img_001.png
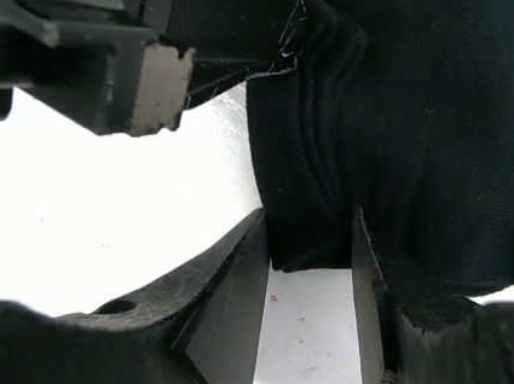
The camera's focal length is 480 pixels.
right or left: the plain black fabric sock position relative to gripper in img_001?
right
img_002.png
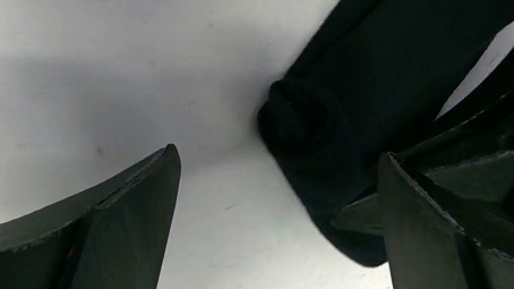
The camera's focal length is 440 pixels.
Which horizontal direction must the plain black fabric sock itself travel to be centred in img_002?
left
